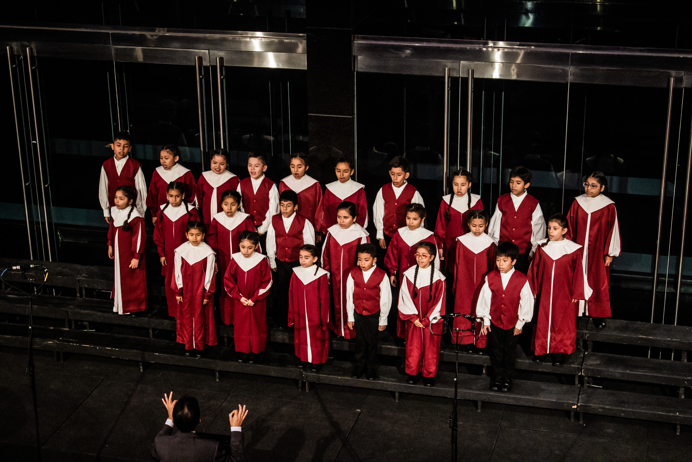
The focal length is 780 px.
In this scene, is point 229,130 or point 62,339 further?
point 229,130

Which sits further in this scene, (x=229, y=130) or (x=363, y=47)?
(x=229, y=130)

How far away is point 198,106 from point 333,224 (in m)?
2.37

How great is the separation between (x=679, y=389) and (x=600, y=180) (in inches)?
77.9

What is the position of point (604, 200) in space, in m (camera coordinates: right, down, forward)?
(2.39, -0.29, 7.20)

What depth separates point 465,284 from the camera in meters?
7.15

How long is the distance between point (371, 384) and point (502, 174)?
9.11 feet

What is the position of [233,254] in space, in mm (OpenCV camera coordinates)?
(-1047, 222, 7215)

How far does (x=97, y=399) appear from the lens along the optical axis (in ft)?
23.8

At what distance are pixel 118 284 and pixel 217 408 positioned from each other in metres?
1.79

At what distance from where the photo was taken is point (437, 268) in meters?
6.87

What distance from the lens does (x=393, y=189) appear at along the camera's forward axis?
302 inches

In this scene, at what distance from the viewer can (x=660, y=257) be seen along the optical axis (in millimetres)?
8359

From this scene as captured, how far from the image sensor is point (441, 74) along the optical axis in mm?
7902

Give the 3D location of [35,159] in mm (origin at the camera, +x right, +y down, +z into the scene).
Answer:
(-3730, -860, 9352)

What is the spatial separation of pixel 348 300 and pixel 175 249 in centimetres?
181

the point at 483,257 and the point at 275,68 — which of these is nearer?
the point at 483,257

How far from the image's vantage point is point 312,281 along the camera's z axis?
7.05 m

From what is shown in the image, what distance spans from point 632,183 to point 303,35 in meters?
3.73

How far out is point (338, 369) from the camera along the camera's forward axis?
7277 mm

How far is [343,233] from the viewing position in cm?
730
